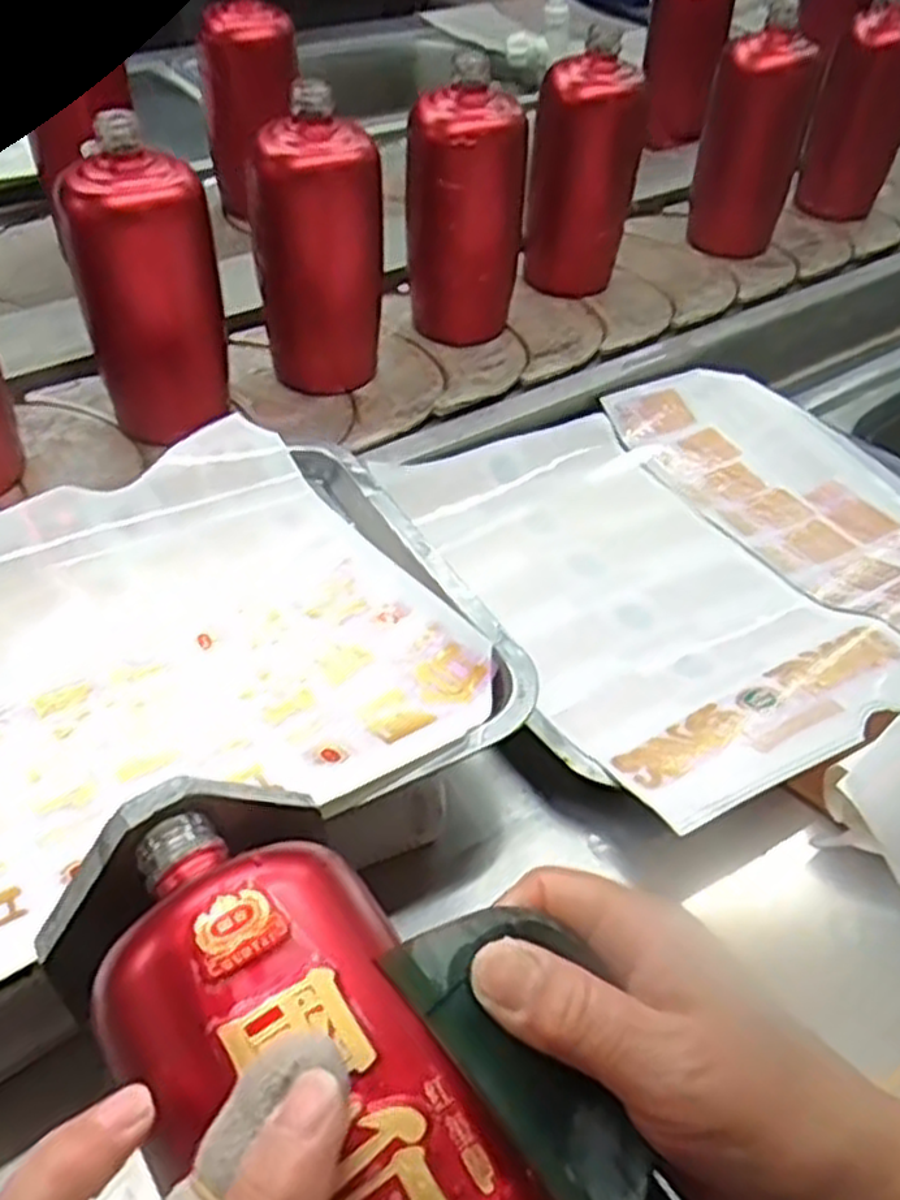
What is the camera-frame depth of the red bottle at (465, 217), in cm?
67.8
